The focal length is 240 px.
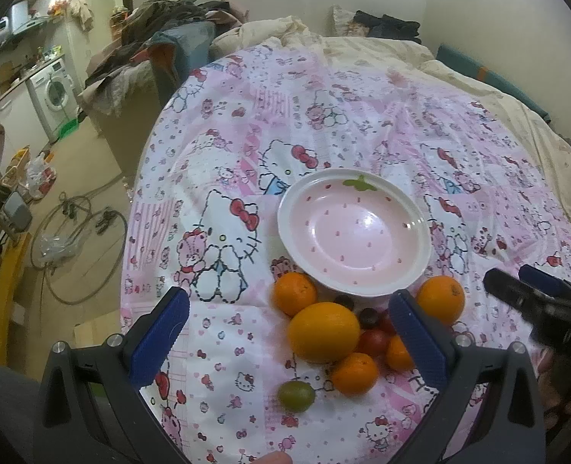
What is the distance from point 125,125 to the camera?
0.596 m

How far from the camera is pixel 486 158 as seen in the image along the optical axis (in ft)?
1.336

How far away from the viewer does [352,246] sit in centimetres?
28.5

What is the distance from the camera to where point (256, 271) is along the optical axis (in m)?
0.246

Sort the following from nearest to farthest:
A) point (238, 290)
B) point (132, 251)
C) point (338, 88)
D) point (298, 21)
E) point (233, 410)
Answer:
point (233, 410) → point (238, 290) → point (132, 251) → point (338, 88) → point (298, 21)

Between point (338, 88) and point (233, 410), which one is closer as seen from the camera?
point (233, 410)

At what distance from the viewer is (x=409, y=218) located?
0.972 feet

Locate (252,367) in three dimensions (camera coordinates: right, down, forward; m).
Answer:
(-0.030, 0.123, 0.187)

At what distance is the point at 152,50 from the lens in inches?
11.37

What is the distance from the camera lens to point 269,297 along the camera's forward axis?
23.3 cm

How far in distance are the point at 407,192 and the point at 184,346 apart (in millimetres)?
372

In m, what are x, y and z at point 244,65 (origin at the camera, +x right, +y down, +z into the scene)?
(-0.102, -0.401, 0.461)

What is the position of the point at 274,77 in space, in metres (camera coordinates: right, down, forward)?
(-0.029, -0.394, 0.512)

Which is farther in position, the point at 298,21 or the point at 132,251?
the point at 298,21

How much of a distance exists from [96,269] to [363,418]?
1.029m

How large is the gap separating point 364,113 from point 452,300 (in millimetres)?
448

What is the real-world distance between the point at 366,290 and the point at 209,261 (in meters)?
0.164

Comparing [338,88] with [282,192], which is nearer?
[282,192]

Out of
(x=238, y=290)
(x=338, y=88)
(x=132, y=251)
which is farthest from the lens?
(x=338, y=88)

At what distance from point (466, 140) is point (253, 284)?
0.578 m

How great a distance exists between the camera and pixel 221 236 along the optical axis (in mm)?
251

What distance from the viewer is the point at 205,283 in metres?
0.224

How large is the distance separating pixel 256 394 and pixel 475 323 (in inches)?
10.27
